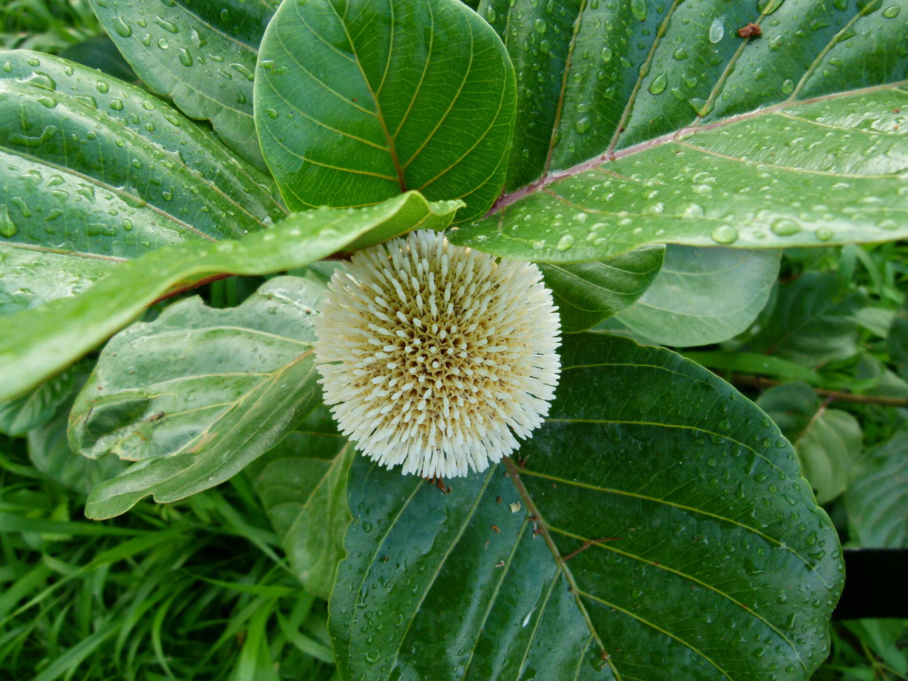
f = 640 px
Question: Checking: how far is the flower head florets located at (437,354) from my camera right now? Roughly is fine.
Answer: About 126 mm.

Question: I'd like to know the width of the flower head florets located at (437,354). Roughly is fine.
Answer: About 49 mm.

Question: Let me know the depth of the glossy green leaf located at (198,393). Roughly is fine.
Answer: About 140 mm.

